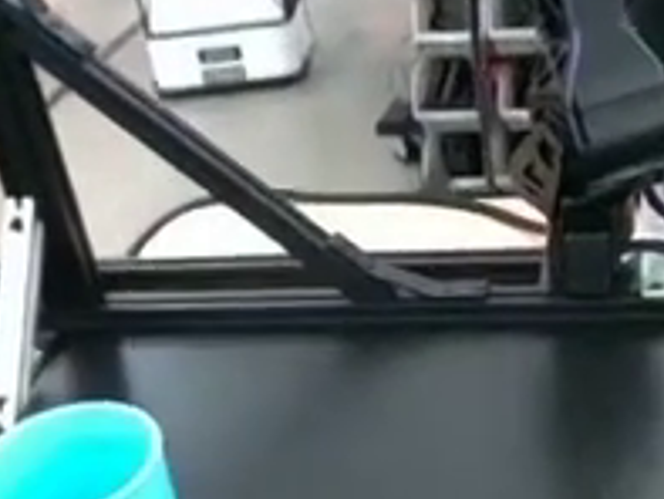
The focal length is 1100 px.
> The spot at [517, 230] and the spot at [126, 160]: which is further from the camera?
spot at [126, 160]
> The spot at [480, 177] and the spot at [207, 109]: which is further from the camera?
spot at [207, 109]
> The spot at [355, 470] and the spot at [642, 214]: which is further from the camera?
spot at [642, 214]
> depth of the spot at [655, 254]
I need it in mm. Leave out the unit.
699
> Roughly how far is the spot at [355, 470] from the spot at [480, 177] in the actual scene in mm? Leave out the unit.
2212
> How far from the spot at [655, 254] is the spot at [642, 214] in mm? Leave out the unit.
38
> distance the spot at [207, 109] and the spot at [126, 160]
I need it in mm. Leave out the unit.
414
